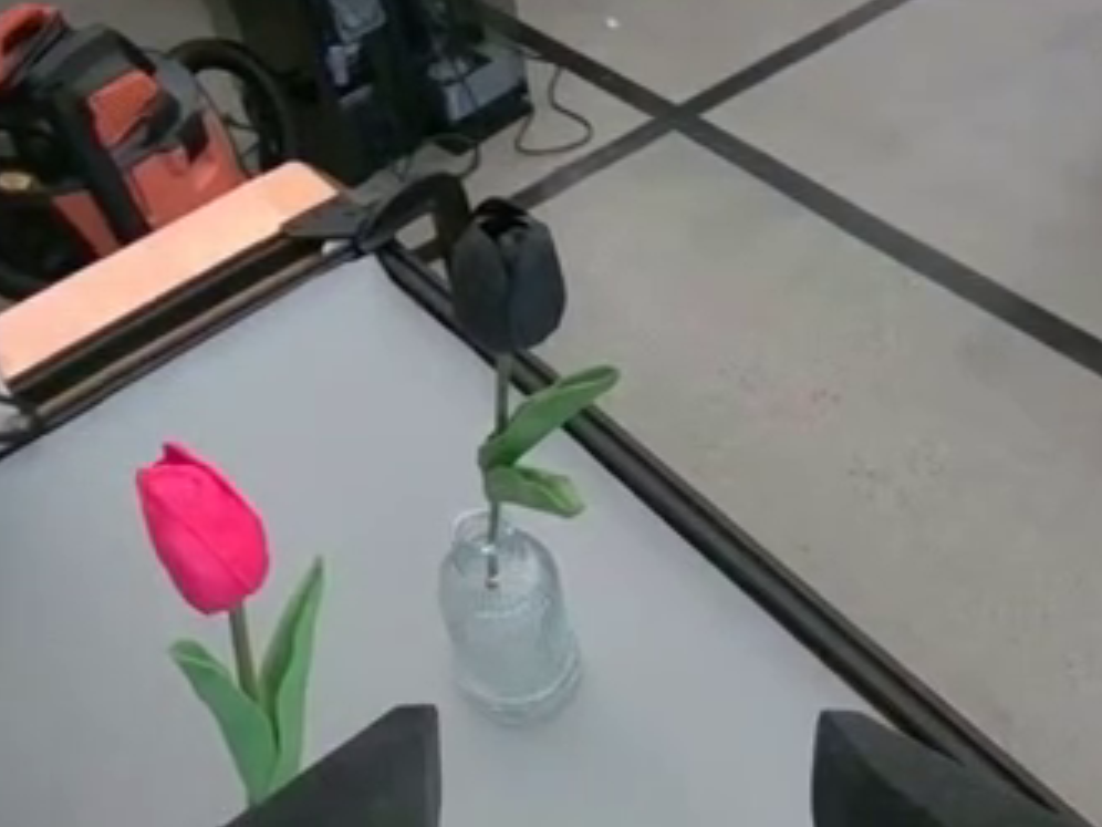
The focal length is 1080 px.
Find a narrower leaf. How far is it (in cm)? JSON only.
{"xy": [539, 489], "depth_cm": 39.7}
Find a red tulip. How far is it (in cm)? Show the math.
Location: (200, 516)
Endpoints: (147, 467), (251, 592)
Size in the image = √((251 − 147)² + (592 − 467)²) = 163 px
Actual size ≈ 4.4 cm
Depth = focal length × actual size ÷ size in the image = 1080 × 4.4 ÷ 163 = 29.2 cm
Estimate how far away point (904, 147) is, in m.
2.231
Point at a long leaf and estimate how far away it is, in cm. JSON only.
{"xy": [287, 659], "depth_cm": 31.2}
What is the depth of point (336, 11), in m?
2.171
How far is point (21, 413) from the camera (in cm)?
75.2
